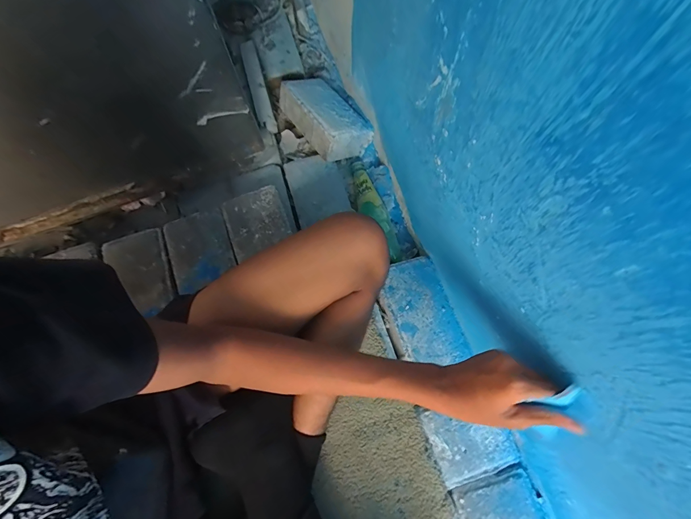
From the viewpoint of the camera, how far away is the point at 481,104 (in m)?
0.316

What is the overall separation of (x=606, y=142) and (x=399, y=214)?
17.69 inches

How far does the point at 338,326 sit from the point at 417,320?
15.7cm

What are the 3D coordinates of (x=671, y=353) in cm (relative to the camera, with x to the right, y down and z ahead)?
(20.9, 6.0, 20.9)

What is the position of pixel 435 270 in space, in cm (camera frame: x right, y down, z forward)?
(15.6, 1.9, 56.3)

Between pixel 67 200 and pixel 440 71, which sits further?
pixel 67 200

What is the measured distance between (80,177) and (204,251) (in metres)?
0.207

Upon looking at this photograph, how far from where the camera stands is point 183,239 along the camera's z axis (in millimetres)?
568

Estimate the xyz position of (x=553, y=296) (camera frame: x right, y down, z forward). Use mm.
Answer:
(193, 34, 301)

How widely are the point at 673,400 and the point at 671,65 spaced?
20.7 cm

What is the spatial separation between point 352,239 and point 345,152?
31.8 centimetres

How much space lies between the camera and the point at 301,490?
37.2 centimetres

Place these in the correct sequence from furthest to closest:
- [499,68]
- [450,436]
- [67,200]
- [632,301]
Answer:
[67,200]
[450,436]
[499,68]
[632,301]

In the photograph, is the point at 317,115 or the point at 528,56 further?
the point at 317,115

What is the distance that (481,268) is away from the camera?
414 millimetres

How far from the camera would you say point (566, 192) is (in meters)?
0.250

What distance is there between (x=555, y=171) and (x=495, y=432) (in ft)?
1.260

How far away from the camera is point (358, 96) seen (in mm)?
690

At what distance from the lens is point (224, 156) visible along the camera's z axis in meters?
0.577

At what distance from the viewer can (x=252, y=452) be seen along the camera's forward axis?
1.216 ft

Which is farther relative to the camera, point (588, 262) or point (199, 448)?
point (199, 448)

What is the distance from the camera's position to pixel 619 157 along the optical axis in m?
0.204

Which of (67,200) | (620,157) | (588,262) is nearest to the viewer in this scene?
(620,157)
